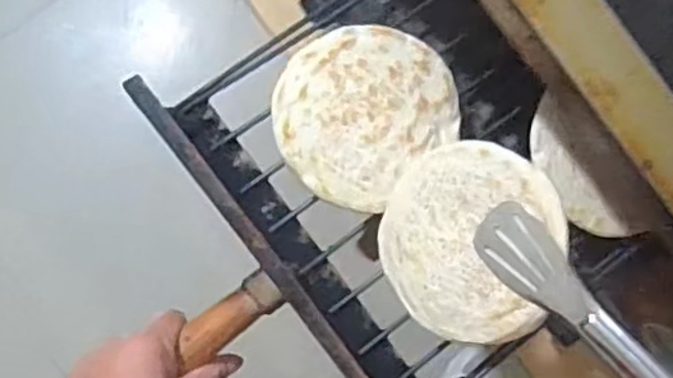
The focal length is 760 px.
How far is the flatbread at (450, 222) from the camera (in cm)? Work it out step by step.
Endpoints: (472, 140), (472, 345)
True span ≈ 13.1 cm
Span in pixels = 345 − 140 = 205 px
Depth = focal length × true span / span in pixels = 760 × 13.1 / 205 = 48.6 cm
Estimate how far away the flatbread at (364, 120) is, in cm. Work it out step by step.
Endpoints: (364, 25), (366, 216)
True span ≈ 13.0 cm
Span in pixels = √((366 − 364)² + (216 − 25)²) = 191 px
Depth = focal length × true span / span in pixels = 760 × 13.0 / 191 = 51.7 cm
